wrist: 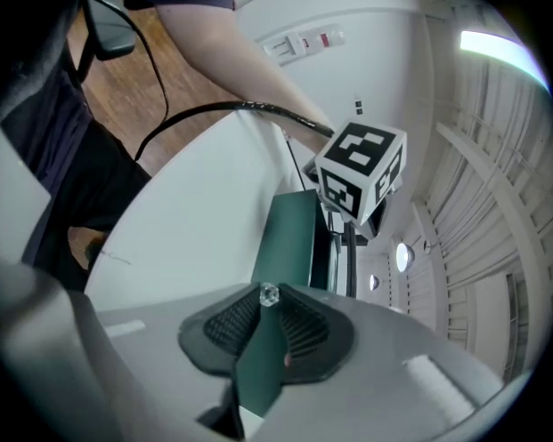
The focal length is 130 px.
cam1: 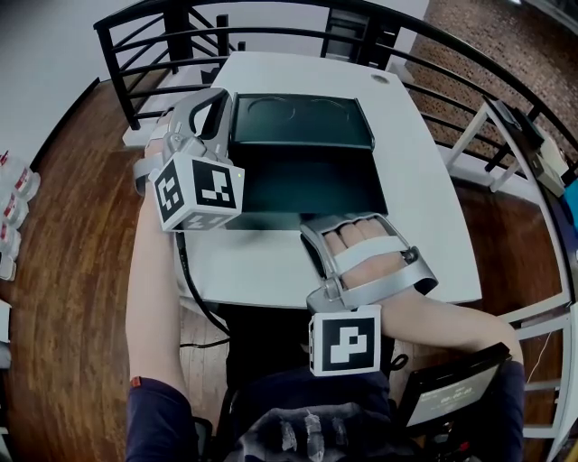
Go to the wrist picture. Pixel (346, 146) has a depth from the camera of 9cm.
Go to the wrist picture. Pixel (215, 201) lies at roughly 8cm from the camera.
